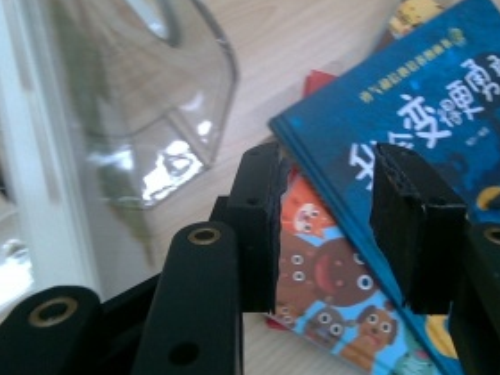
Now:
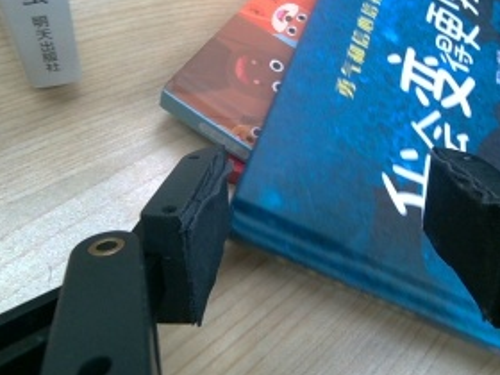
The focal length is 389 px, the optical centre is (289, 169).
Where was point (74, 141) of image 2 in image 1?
hidden
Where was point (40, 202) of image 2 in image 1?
hidden
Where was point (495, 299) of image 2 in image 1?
on the gripper
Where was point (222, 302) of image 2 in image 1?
out of view
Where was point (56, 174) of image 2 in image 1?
hidden
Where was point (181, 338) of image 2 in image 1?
out of view
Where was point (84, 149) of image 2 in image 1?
hidden
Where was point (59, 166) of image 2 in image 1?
hidden
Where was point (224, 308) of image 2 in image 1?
out of view
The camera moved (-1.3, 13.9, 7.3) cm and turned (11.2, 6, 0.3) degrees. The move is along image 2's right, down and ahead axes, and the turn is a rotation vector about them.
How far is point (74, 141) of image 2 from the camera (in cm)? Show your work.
Match in image 1: hidden, so can't triangulate
Depth by eye ≈ 13.2 cm
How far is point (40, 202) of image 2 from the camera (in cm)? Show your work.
Match in image 1: hidden, so can't triangulate
Depth by eye ≈ 12.1 cm
